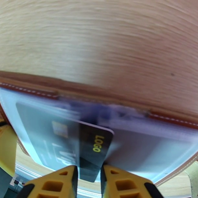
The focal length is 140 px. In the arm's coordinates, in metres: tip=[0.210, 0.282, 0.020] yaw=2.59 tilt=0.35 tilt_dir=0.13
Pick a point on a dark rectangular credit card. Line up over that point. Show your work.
Dark rectangular credit card: pixel (95, 143)
Going straight down, the gripper lands at: (91, 167)
Gap right in the image ≈ 0.002 m
Gap up in the image ≈ 0.029 m
Image right, in the arm's axes = (cos(yaw), sin(yaw)) = (cos(2.59), sin(2.59)) = (-0.852, 0.524)
Image up, in the arm's axes = (-sin(yaw), cos(yaw)) = (-0.524, -0.852)
Move = gap right × image right + gap up × image up = 0.002 × (-0.852, 0.524) + 0.029 × (-0.524, -0.852) = (-0.017, -0.024) m
Target = tip + move = (0.210, 0.282) + (-0.017, -0.024) = (0.193, 0.258) m
Length of the move = √((-0.017)² + (-0.024)²) = 0.029 m
Lined up to begin with (within 0.02 m)? 0.029 ≥ 0.02, so no
